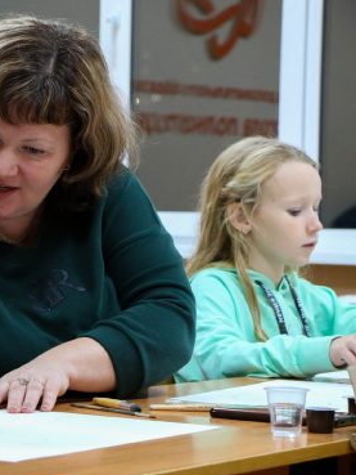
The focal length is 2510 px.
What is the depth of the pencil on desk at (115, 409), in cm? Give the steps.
Edges: (70, 404), (154, 415)
Actual size: about 9.2 cm
Apparent size = sqrt((154 - 70)^2 + (415 - 404)^2) = 85 px
Distance from the camera = focal length * actual size / apparent size = 2510 * 9.2 / 85 = 271.7 cm
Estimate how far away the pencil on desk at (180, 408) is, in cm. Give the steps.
Edges: (149, 407), (212, 408)
Actual size: about 6.9 cm
Apparent size = sqrt((212 - 149)^2 + (408 - 407)^2) = 63 px
Distance from the camera = focal length * actual size / apparent size = 2510 * 6.9 / 63 = 274.9 cm
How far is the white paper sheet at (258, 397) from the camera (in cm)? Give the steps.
Edges: (171, 399), (347, 406)
Actual size: about 20.5 cm
Apparent size = sqrt((347 - 171)^2 + (406 - 399)^2) = 176 px
Distance from the camera = focal length * actual size / apparent size = 2510 * 20.5 / 176 = 292.4 cm
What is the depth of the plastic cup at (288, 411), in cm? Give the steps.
Edges: (286, 386), (286, 436)
Actual size: about 5.2 cm
Apparent size = 436 - 386 = 50 px
Distance from the camera = focal length * actual size / apparent size = 2510 * 5.2 / 50 = 261.0 cm
